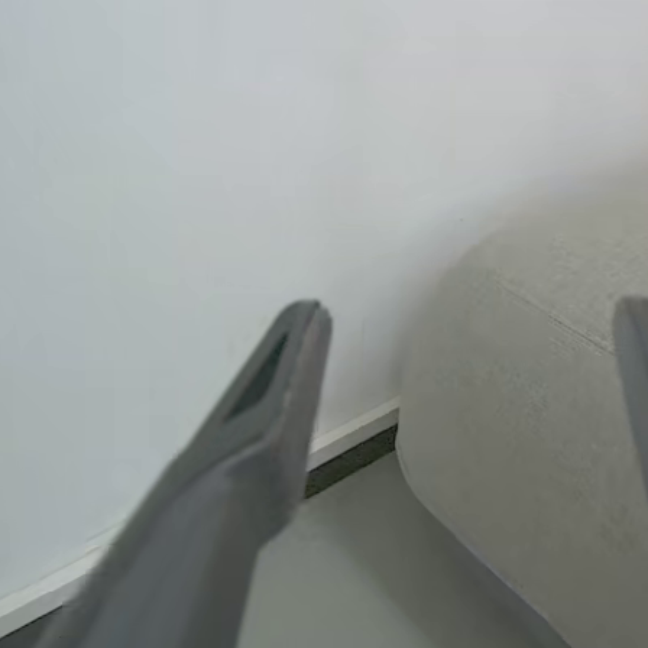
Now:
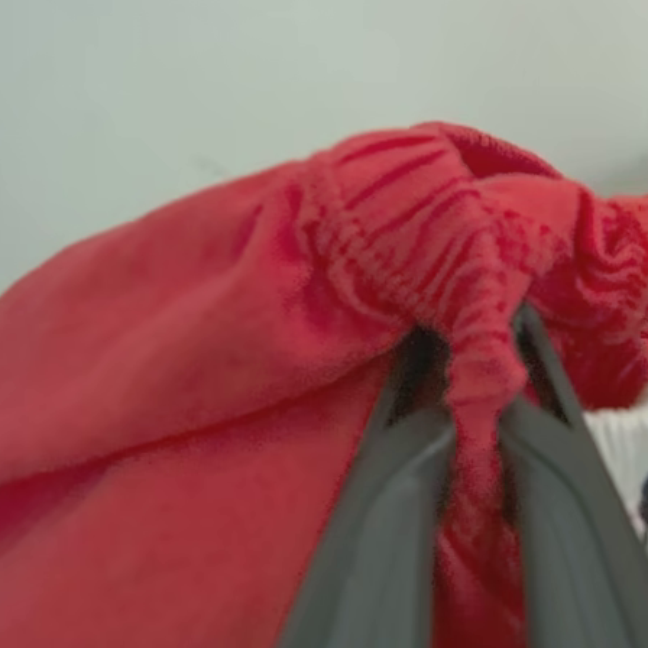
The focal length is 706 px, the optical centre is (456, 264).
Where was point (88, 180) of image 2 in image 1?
[207, 51]
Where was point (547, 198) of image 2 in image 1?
moved
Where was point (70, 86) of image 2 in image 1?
out of view
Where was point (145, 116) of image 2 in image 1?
out of view
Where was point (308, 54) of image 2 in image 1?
out of view
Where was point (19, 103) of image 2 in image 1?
out of view
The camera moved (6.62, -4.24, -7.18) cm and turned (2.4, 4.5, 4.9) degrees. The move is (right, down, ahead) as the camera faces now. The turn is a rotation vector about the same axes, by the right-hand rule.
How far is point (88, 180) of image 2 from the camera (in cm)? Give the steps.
Same point in image 1: (207, 51)
Lens distortion: small
With the camera's turn undone = (207, 51) rotated by (-2.4, -4.5, -4.9) degrees = (129, 101)
Parallax in y = 101 - 180 = -79 px
Pixels from centre = 101 - 264 = -163 px
Depth = (focal length * move down - pixels from centre * move ahead) / parallax = (706 * (-4.24) - (-163) * (-7.18)) / (-79) = (-2993.44 - 1170.34) / (-79) = -4163.78 / (-79) = 52.7 cm
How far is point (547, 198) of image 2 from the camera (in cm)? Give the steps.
Same point in image 1: it moved, so can't triangulate
Estimated depth ≈ 10.0 cm
